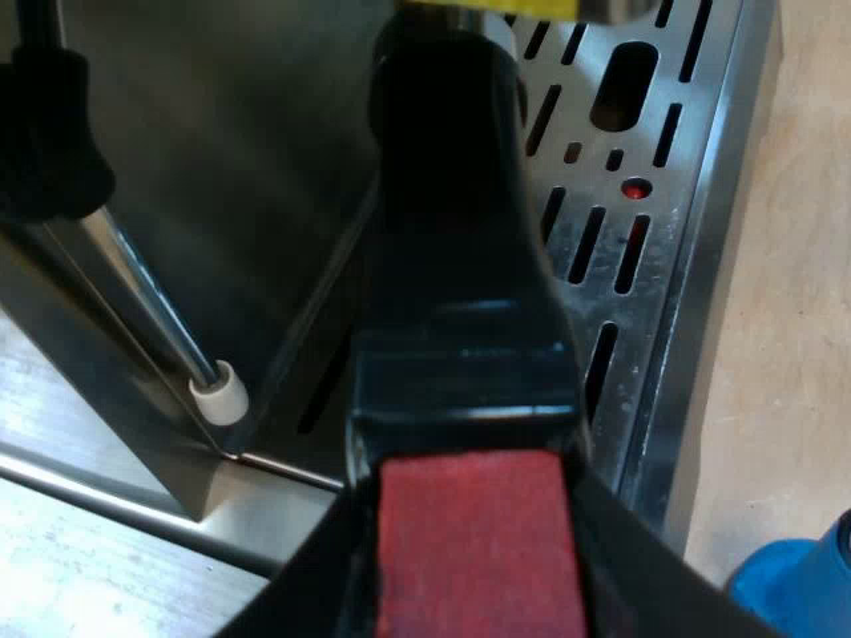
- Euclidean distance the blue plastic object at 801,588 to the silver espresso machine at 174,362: 17.8cm.
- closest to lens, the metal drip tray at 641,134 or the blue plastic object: The blue plastic object.
